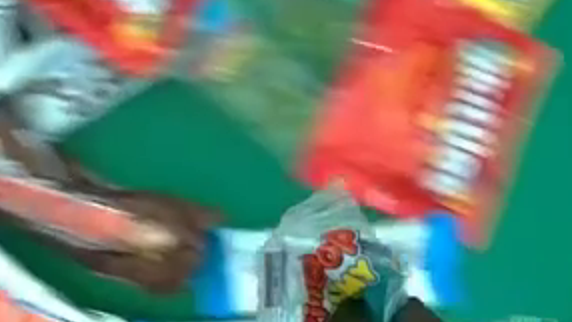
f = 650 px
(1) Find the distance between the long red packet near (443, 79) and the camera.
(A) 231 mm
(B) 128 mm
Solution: A
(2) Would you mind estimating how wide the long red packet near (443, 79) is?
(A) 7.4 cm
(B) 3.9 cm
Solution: A
